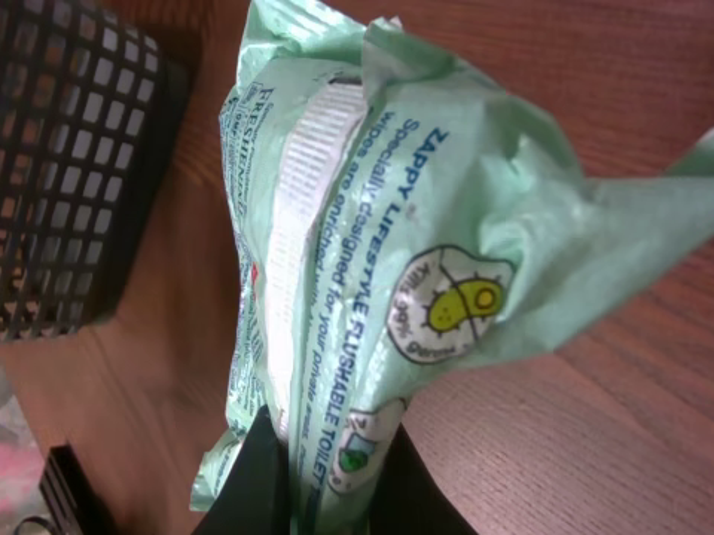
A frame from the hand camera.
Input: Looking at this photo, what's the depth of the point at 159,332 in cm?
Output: About 48.2 centimeters.
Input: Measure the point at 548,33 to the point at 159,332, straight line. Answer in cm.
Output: About 42.0 centimeters.
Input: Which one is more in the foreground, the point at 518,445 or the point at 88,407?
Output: The point at 518,445.
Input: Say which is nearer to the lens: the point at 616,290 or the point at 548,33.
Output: The point at 616,290.
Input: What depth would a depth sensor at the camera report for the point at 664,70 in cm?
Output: About 25.0 centimeters.
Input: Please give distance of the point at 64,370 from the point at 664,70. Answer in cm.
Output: About 68.9 centimeters.
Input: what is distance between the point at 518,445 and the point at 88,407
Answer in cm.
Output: About 50.7 centimeters.
